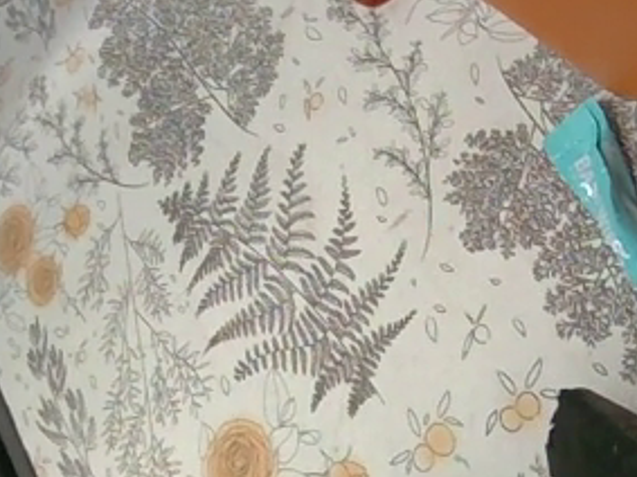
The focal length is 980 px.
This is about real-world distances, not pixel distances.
As the crow flies, the spot at x=440, y=138 to the spot at x=57, y=309 is 0.24 m.
From where the picture was taken, the spot at x=386, y=174 is about 0.40 m away.
From the look of it, the spot at x=57, y=309 is 0.51 m from the camera.
The camera sees the spot at x=552, y=230 at a depth of 0.35 m.
In this photo, of the spot at x=440, y=138 and the spot at x=93, y=28, the more distant one is the spot at x=93, y=28.
From the look of it, the spot at x=318, y=298 is 0.40 m from the camera.
From the look of it, the spot at x=446, y=12 is 0.39 m from the camera.
